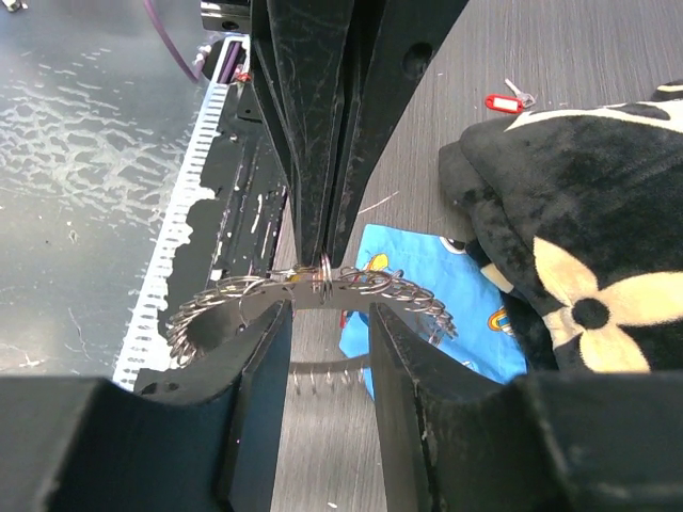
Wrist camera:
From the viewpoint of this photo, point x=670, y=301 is 27.3 centimetres away.
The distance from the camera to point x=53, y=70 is 54.7 centimetres.
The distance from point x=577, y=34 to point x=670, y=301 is 50.4 centimetres.
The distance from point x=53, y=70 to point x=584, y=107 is 70.4 centimetres.
